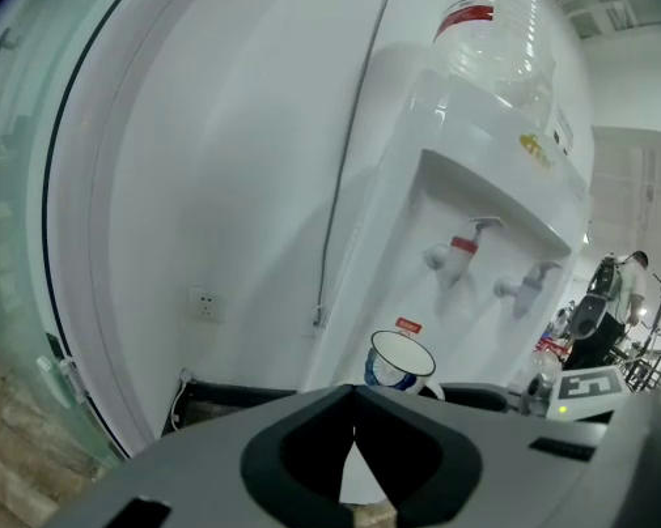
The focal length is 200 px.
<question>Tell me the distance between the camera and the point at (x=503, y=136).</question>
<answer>5.7 inches</answer>
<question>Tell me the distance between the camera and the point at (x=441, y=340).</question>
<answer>8.8 inches</answer>
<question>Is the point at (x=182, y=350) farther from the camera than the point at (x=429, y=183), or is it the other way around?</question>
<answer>The point at (x=182, y=350)</answer>
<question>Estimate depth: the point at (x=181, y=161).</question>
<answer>13.6 inches</answer>
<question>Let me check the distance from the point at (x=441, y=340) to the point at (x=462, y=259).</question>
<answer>5.1 inches</answer>
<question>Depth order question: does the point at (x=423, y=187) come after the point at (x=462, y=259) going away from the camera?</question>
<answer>Yes</answer>
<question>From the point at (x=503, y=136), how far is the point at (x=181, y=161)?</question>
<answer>20.7 inches</answer>
